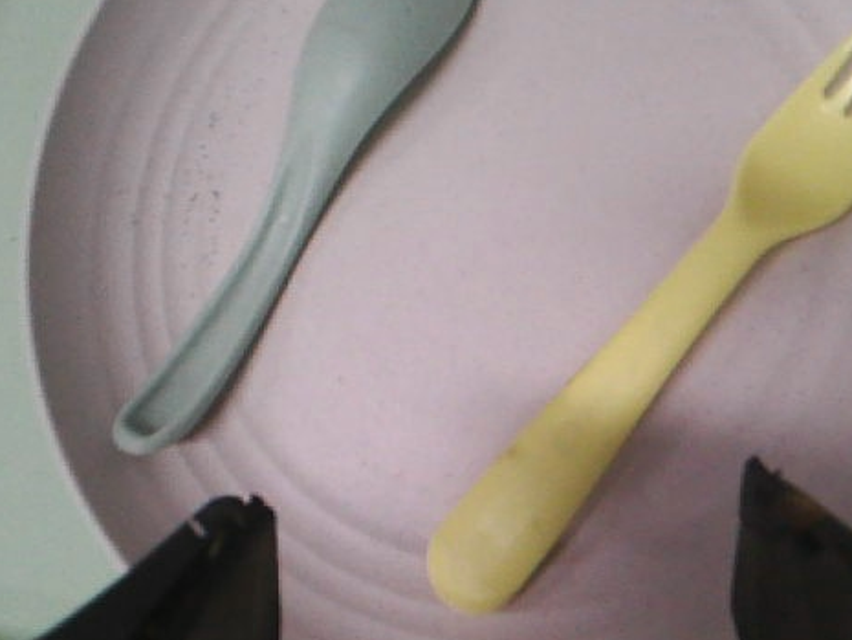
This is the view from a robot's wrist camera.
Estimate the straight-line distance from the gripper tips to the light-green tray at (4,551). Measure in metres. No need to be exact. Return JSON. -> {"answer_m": 0.19}
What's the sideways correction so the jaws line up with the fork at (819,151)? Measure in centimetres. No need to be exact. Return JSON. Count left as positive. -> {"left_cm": -7}
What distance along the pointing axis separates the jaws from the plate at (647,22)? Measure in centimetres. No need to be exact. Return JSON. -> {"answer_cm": 13}
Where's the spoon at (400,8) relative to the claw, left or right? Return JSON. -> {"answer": "left"}
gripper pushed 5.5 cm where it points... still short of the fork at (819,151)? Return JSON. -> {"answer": true}
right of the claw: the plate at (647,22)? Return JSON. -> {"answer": true}
